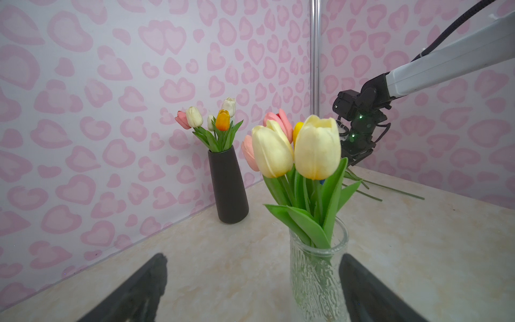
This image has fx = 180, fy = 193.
Operator: If a radar at the camera scanned the scene, which of the yellow tulip at pixel 317,144 or the black vase would give the longer echo delay?
Robot: The black vase
Operator: To extend this photo's scene beyond the black vase, continuing away from the gripper, should I add canvas on the right or left edge?
Robot: Left
Operator: Drawing a vertical line through the yellow-cream tulip at pixel 194,116, how many of the green leaf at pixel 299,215 and the yellow-cream tulip at pixel 194,116 lie strictly to its left in the picture: one or none?
Robot: None
Operator: If a vertical line is drawn on the image halfway between the black vase and the yellow tulip at pixel 317,144, is the yellow tulip at pixel 317,144 to its left or right?
Robot: Right
Operator: Scanning the gripper right-to-left across the camera view, does it line up with the green leaf after or before crossing where it is now?
Robot: Before
Operator: Suppose the black vase were placed in the yellow tulip at pixel 317,144's spot. Would it appear smaller in the camera image than it does now?
Robot: No
